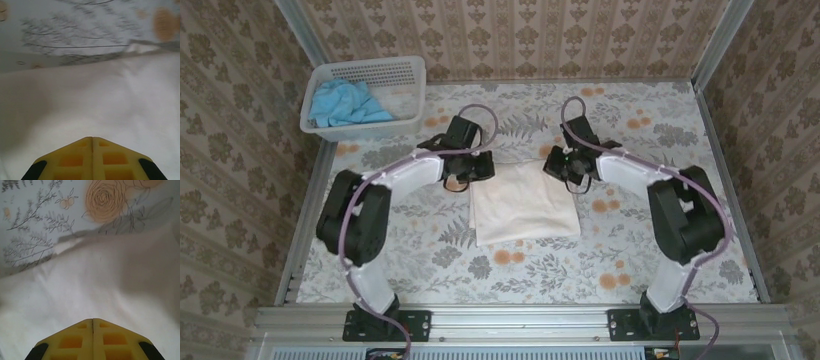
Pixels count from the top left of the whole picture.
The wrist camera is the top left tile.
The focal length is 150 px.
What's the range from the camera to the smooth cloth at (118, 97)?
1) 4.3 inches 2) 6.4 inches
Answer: 2
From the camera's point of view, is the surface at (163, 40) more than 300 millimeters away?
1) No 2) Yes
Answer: 1
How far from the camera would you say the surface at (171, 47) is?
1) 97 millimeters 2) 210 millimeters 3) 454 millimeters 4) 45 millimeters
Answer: 2
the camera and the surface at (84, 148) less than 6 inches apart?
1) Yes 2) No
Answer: 1
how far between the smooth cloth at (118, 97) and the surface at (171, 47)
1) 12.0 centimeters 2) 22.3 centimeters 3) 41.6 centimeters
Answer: 1
